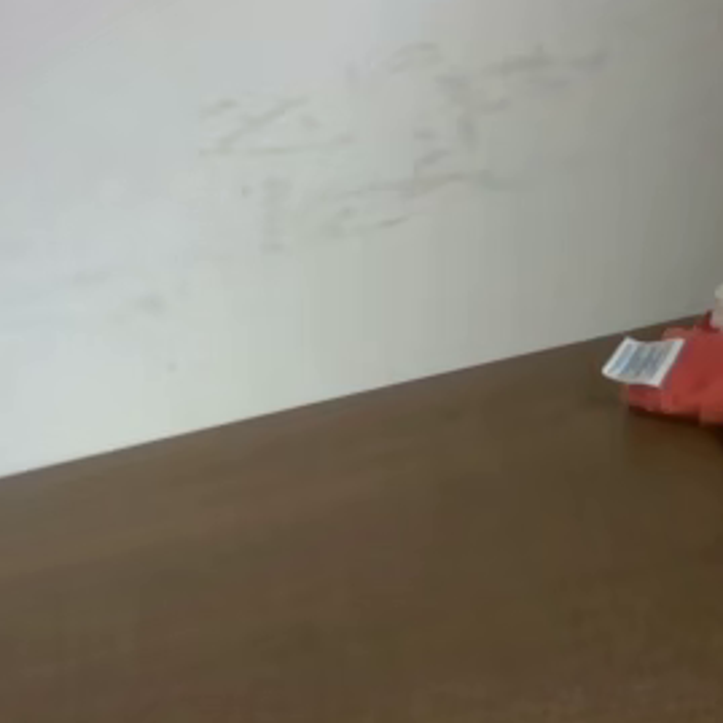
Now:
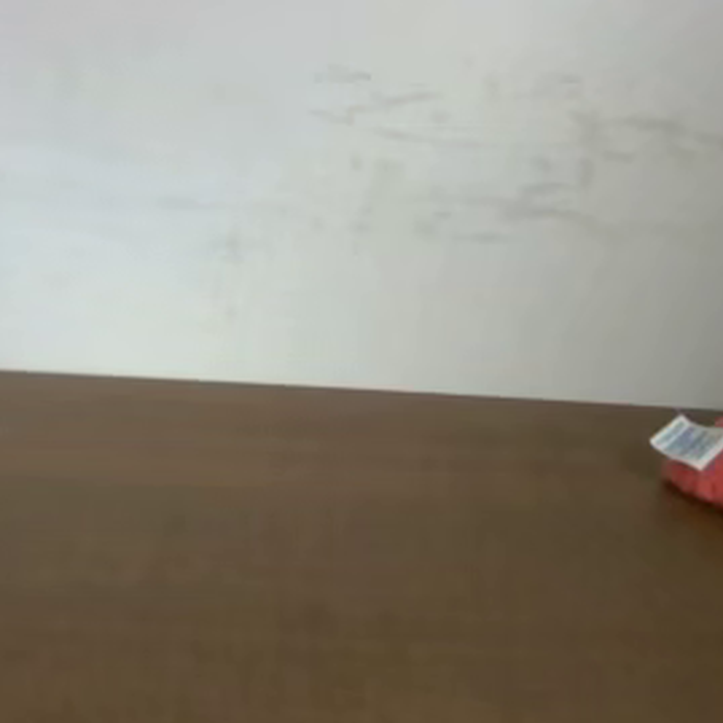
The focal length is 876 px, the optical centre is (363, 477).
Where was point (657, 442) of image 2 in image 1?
[609, 370]
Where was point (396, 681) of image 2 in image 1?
[395, 678]
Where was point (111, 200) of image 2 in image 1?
[26, 292]
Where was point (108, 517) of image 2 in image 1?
[96, 595]
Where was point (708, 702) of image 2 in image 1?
[706, 615]
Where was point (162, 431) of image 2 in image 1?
[135, 497]
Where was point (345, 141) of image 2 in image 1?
[228, 170]
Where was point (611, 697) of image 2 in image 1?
[609, 636]
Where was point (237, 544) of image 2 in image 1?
[223, 587]
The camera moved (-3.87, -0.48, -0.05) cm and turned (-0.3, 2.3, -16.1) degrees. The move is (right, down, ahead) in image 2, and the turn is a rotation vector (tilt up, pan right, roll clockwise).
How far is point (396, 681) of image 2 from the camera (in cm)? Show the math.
Same point in image 1: (395, 678)
Lens distortion: small
Without the rotation = (395, 678) rotated by (0.3, -2.3, 16.1) degrees = (304, 669)
Shift in x = 304 - 396 = -92 px
Pixels from centre = 304 - 363 = -59 px
Depth = (focal length × move right - pixels from centre × move ahead) / shift = (876 × (-3.87) - (-59) × (-0.05)) / (-92) = (-3390.12 - 2.95) / (-92) = -3393.07 / (-92) = 36.9 cm
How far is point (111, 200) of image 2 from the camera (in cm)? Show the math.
Same point in image 1: (26, 292)
Lens distortion: small
Without the rotation = (26, 292) rotated by (0.3, -2.3, 16.1) degrees = (52, 192)
Shift in x = 52 - 111 = -59 px
Pixels from centre = 52 - 363 = -311 px
Depth = (focal length × move right - pixels from centre × move ahead) / shift = (876 × (-3.87) - (-311) × (-0.05)) / (-59) = (-3390.12 - 15.55) / (-59) = -3405.67 / (-59) = 57.7 cm
